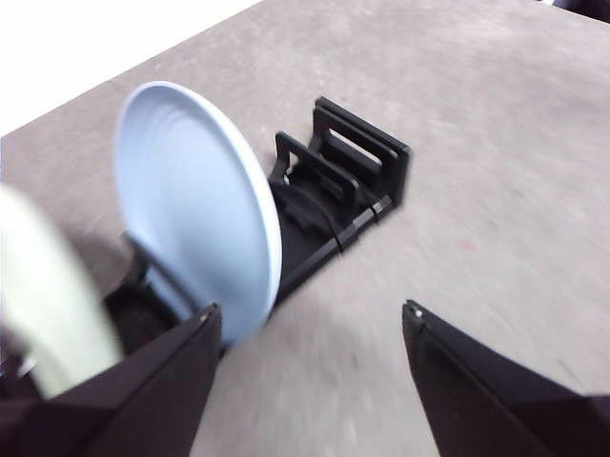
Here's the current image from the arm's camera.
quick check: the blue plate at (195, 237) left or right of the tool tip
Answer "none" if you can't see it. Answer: left
